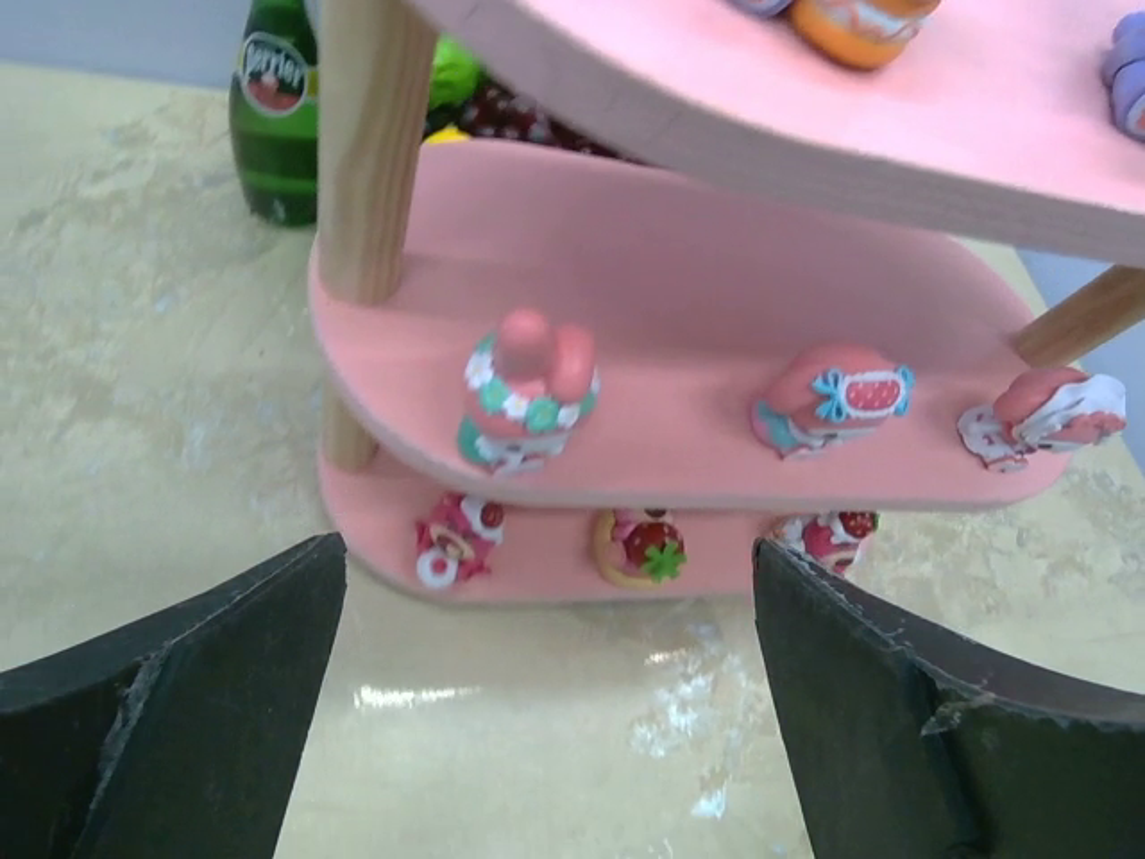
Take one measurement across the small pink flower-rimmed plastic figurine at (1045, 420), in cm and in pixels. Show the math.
True size ≈ 3.8 cm
Edges: (1028, 370), (1056, 452)
Apparent size = √((1056 − 1028)² + (452 − 370)²) = 87 px
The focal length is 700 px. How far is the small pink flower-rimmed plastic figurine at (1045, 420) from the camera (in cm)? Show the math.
Distance = focal length × true size ÷ apparent size = 700 × 3.8 ÷ 87 = 30.6 cm
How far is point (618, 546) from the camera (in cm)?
40.3
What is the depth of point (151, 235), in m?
0.461
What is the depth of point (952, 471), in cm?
32.4
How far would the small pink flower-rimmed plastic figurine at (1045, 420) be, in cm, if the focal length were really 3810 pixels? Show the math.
Distance = focal length × true size ÷ apparent size = 3810 × 3.8 ÷ 87 = 166.4 cm
